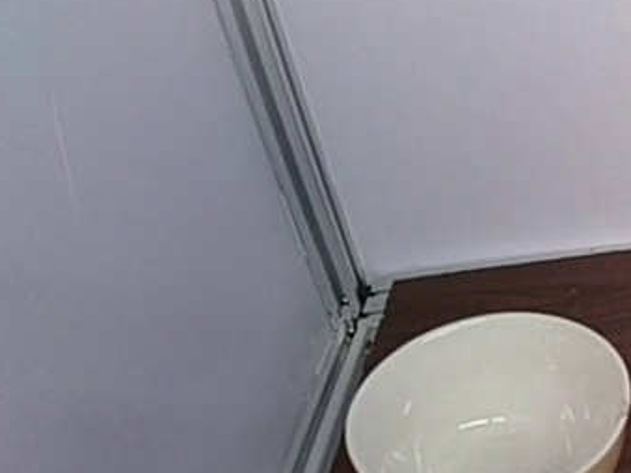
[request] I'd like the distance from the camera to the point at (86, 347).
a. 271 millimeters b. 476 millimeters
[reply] a.
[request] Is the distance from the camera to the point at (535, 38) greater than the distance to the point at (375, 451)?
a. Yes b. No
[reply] a.
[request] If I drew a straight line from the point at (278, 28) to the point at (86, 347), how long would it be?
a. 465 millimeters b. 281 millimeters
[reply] b.
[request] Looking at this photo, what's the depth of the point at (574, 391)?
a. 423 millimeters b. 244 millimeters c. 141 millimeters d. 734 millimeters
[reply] b.
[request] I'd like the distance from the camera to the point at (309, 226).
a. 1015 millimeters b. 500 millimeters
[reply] b.
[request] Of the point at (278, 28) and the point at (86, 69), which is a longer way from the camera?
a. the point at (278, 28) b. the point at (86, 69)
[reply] a.
